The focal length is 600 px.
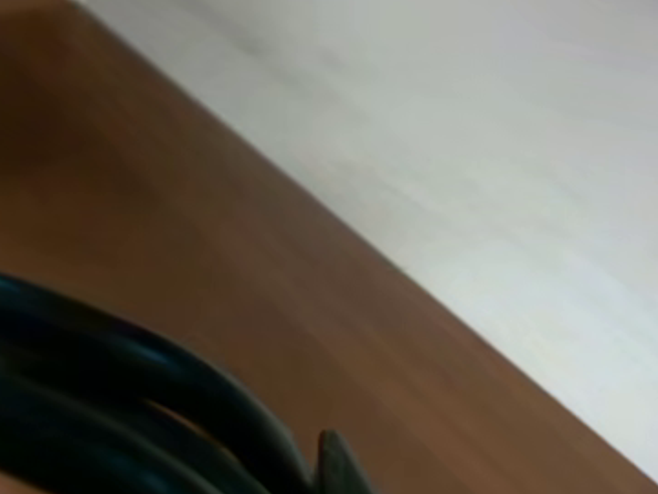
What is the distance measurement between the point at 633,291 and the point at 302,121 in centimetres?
39.3

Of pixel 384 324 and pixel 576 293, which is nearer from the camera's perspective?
pixel 576 293

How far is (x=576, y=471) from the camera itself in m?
0.55

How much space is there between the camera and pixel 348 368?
573 mm

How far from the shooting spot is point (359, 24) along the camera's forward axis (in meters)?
0.59

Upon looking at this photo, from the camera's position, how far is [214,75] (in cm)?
77.7

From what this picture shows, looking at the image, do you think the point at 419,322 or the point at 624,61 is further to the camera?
the point at 419,322

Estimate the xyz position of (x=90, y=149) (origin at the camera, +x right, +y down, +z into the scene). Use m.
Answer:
(-0.287, -0.118, 0.703)

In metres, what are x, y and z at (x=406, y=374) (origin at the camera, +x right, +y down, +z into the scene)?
(0.076, 0.124, 0.584)

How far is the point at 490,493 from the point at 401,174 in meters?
0.32

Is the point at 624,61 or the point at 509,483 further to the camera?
the point at 509,483

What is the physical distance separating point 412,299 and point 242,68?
1.153 ft

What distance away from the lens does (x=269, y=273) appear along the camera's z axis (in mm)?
634

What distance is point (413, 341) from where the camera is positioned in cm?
61.6

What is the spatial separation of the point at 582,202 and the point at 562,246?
47mm

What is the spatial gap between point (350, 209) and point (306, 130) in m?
0.11

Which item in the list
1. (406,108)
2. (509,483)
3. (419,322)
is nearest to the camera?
(509,483)

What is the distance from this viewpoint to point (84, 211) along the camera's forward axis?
63.3cm

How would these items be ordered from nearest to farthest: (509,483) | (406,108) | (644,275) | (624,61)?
(624,61) → (644,275) → (509,483) → (406,108)

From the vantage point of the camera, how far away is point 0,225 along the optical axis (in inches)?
23.29

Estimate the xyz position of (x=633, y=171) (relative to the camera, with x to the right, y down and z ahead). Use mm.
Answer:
(236, -59, 468)

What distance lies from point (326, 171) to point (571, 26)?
0.32m

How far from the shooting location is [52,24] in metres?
0.88
